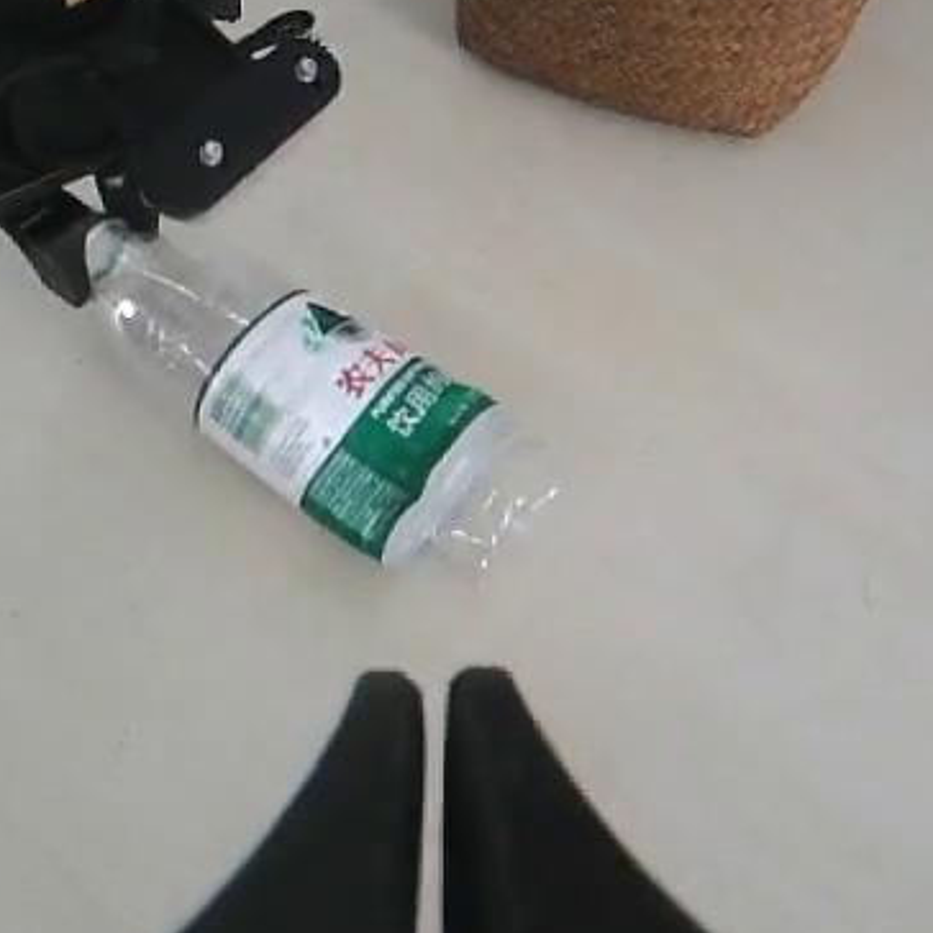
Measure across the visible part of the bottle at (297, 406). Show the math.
Actual span ≈ 6.8 cm
Edges: (257, 475), (350, 316)
Span in the image = √((350 - 257)² + (475 - 316)²) = 184 px
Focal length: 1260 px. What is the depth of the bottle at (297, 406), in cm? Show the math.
Depth = focal length × actual span / span in the image = 1260 × 6.8 / 184 = 46.6 cm
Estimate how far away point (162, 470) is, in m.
0.488
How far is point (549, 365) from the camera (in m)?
0.521
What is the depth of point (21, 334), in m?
0.521
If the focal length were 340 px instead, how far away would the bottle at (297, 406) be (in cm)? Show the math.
Depth = focal length × actual span / span in the image = 340 × 6.8 / 184 = 12.6 cm
